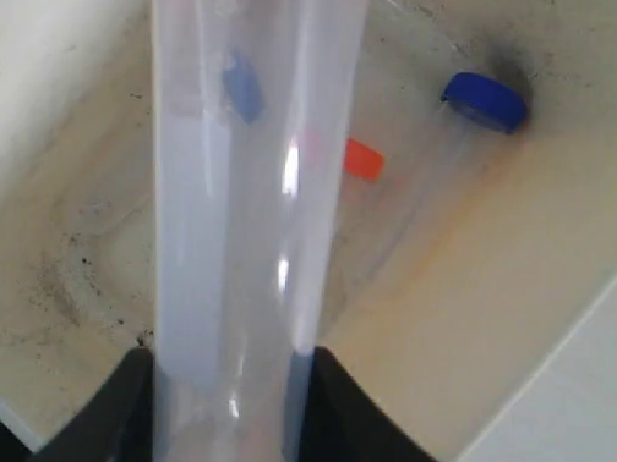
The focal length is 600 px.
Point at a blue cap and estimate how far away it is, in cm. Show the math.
Position in the image: (475, 97)
Edge pixels: (449, 83), (523, 120)
Size in pixels = sqrt((523 - 449)^2 + (120 - 83)^2) = 83 px
Physical size: about 3.6 cm
Depth = focal length * physical size / size in pixels = 600 * 3.6 / 83 = 26.0 cm
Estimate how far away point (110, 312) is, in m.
0.305
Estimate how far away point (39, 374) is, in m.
0.259
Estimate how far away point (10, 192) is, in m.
0.253
